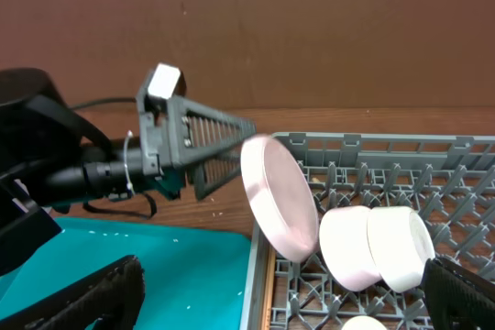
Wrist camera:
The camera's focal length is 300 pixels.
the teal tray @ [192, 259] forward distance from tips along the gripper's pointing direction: 31 cm.
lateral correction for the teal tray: Left.
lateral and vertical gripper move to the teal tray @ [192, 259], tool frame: 15 cm to the left / 28 cm down.
